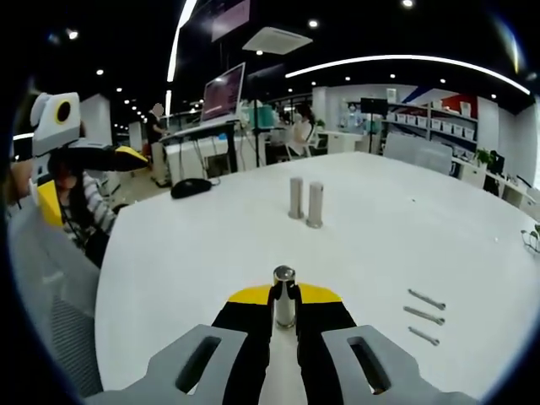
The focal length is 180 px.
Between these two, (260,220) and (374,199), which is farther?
(374,199)

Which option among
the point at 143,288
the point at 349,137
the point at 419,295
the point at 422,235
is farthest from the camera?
the point at 349,137

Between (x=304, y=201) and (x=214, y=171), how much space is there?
2014mm

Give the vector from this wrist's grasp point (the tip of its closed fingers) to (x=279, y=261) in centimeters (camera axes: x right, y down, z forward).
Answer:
(-0.3, 0.2, 7.2)

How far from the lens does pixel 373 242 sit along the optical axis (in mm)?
217

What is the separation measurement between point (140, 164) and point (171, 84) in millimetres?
5253

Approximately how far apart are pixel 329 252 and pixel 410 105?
5240 mm

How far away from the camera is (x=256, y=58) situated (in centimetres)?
293.0

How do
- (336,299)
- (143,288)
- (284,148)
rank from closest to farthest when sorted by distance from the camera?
(336,299) < (143,288) < (284,148)

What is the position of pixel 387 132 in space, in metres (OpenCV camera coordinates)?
(2.989, -2.043, 3.961)

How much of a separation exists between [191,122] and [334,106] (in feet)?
14.617

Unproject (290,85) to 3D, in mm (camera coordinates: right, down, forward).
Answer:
(385, -3954, 4903)

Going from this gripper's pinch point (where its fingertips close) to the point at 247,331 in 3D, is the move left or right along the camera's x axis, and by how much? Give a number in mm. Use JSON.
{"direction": "left", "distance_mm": 16}

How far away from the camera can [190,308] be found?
5.31 inches

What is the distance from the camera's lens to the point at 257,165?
2.011 meters

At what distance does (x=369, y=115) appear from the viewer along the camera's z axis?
3528mm

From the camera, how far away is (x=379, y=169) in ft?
1.941

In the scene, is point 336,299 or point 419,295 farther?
point 419,295

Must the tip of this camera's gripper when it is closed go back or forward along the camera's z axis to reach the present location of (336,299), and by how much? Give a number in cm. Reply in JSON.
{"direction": "back", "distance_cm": 4.6}

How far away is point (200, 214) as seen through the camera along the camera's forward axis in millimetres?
310

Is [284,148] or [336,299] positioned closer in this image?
[336,299]

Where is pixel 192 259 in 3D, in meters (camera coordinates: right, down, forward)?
(-0.108, 0.067, 0.200)

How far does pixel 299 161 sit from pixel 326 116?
5.639 m

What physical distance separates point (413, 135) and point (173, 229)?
202.20 inches

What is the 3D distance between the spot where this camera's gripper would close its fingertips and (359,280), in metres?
0.089

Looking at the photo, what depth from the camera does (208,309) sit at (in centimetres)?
13.7

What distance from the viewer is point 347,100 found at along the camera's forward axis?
15.413ft
